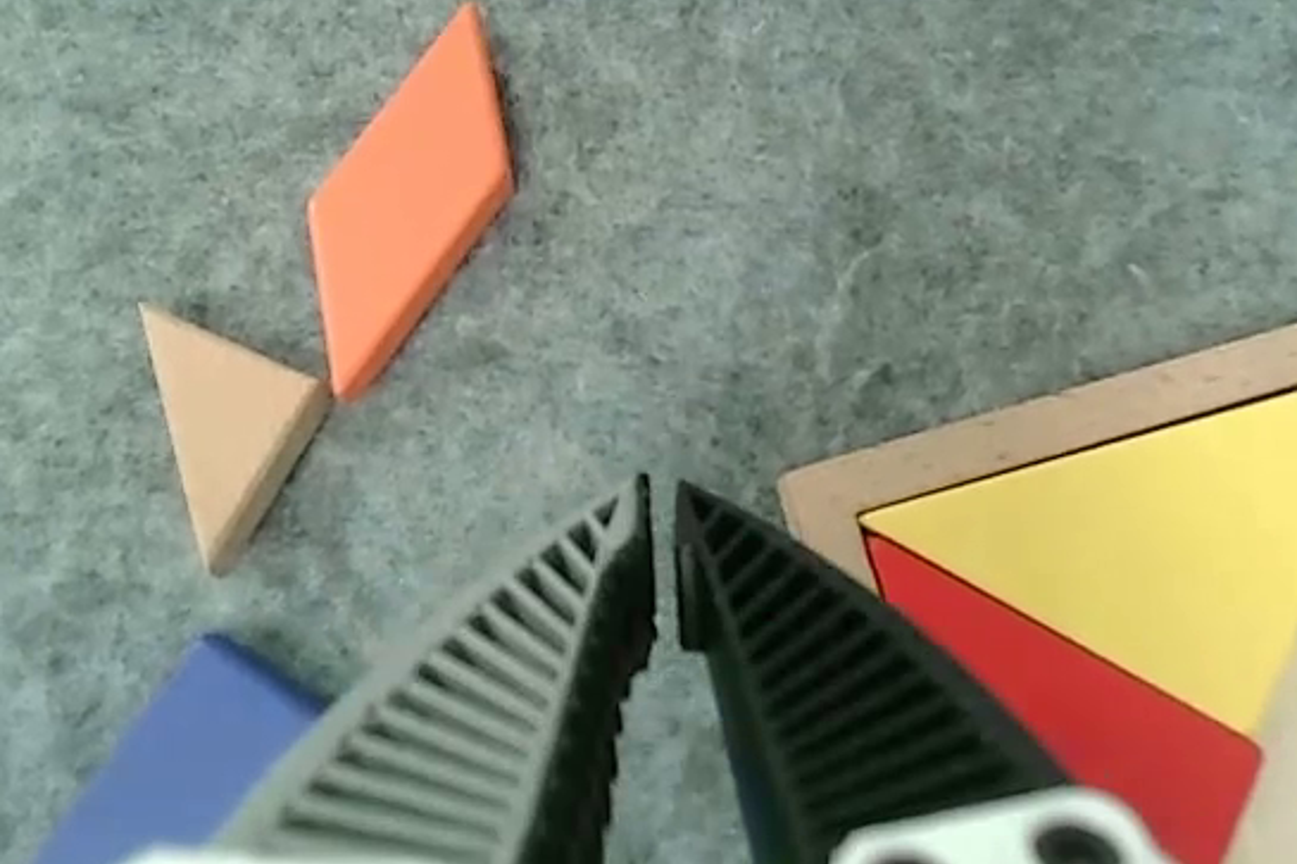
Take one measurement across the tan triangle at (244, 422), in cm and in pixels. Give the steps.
Actual size ≈ 2.5 cm
Endpoints: (172, 440), (329, 401)
Size in pixels = sqrt((329 - 172)^2 + (440 - 401)^2) = 162 px
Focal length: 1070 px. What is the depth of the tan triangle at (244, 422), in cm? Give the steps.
Depth = focal length * actual size / size in pixels = 1070 * 2.5 / 162 = 16.5 cm
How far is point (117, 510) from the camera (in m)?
0.173
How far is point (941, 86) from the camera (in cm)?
18.9
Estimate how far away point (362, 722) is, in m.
0.090
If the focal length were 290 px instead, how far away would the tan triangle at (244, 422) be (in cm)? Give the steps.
Depth = focal length * actual size / size in pixels = 290 * 2.5 / 162 = 4.5 cm
